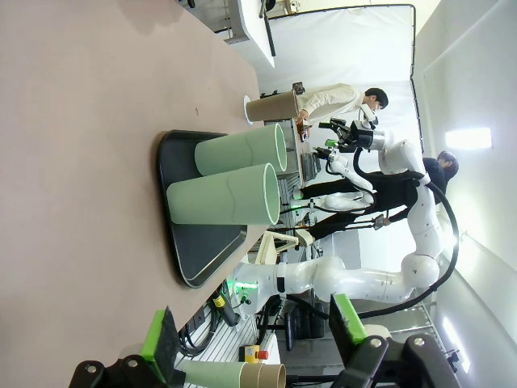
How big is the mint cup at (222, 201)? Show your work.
Real size ≈ 16.4 cm
Edge pixels: (170, 210), (279, 192)
Size in pixels = sqrt((279 - 170)^2 + (210 - 192)^2) = 110 px
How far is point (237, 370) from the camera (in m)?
0.587
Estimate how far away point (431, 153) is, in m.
3.757
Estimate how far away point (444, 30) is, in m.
2.776
